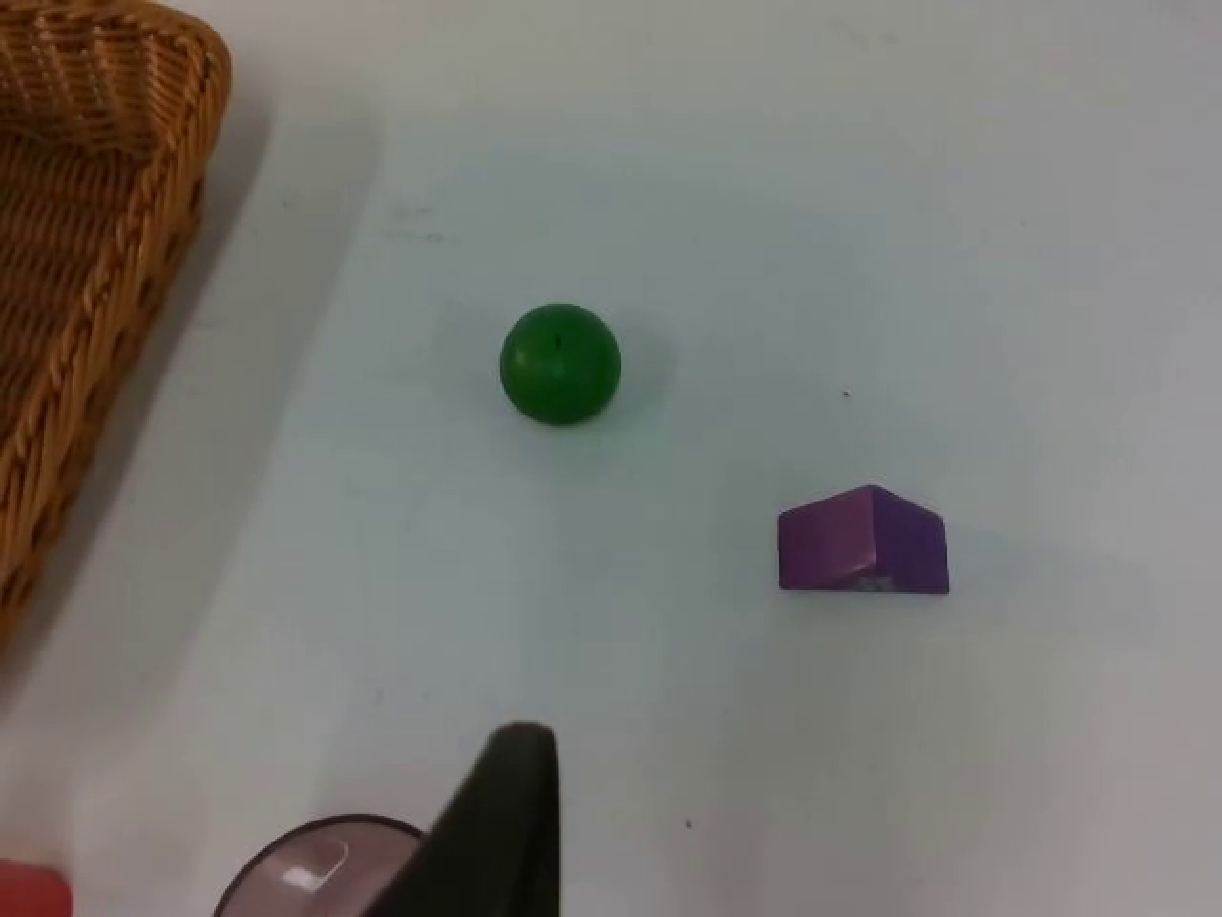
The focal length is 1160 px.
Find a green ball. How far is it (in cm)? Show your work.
Location: (558, 362)
Edges: (561, 304), (561, 425)
Span in pixels = 425 - 304 = 121 px
Real span ≈ 4.4 cm
Distance = focal length × real span / span in pixels = 1160 × 4.4 / 121 = 42.2 cm
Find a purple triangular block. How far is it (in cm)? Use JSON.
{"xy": [860, 539], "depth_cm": 38.9}
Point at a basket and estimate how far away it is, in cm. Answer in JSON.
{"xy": [86, 172], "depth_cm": 48.3}
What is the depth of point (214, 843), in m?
0.384
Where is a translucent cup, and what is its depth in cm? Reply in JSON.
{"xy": [316, 868], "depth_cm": 29.7}
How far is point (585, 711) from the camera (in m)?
0.398
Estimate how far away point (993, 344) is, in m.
0.454
